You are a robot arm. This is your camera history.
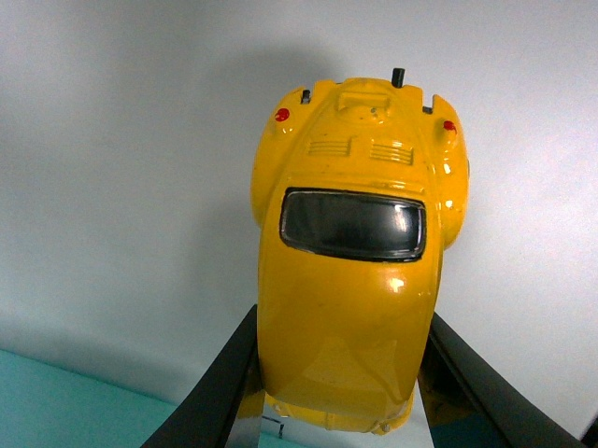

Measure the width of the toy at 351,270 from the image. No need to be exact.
I'd say 35 mm.

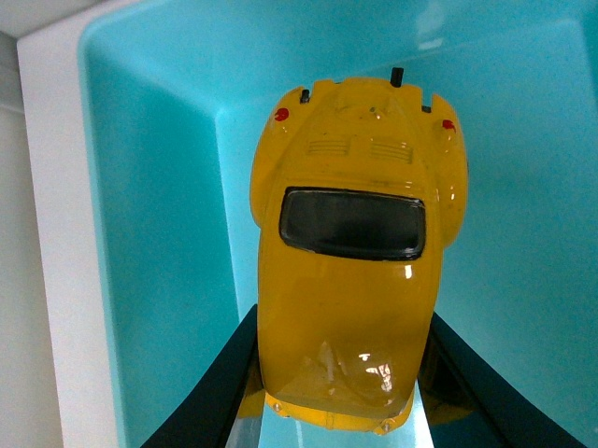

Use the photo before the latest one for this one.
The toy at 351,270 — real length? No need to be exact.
77 mm or so.

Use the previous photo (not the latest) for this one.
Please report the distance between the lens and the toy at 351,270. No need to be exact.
Maybe 65 mm.

